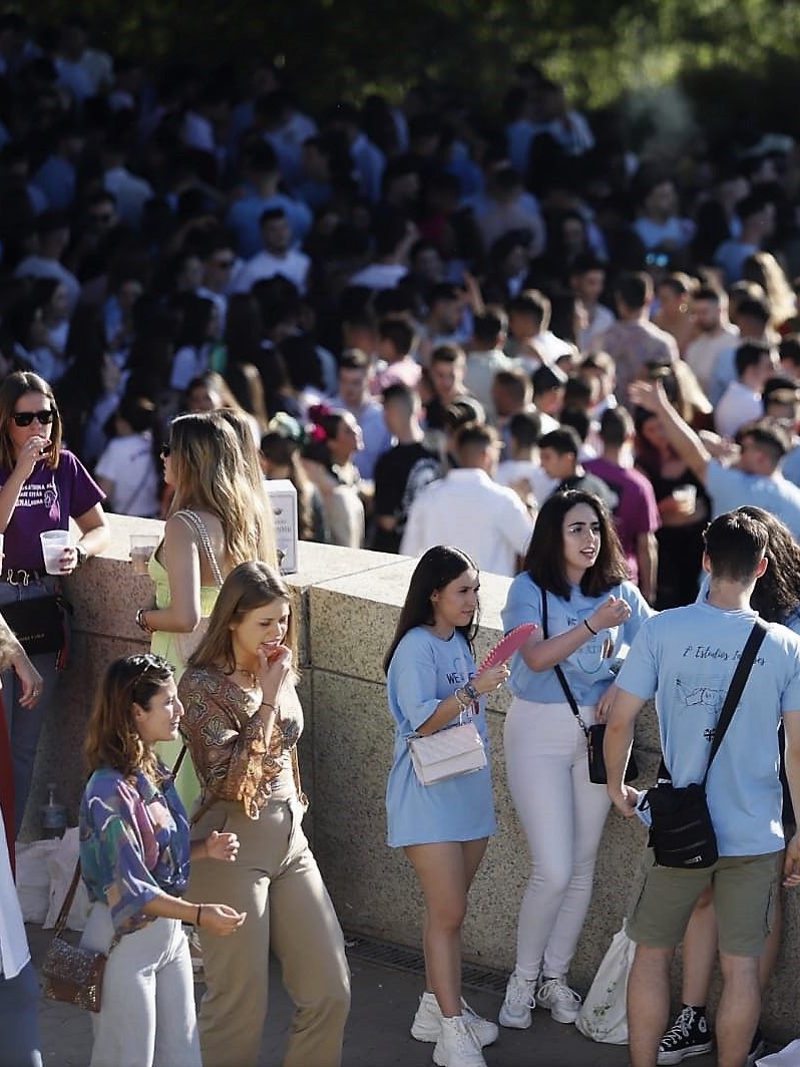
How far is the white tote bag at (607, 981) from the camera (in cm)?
1263.8
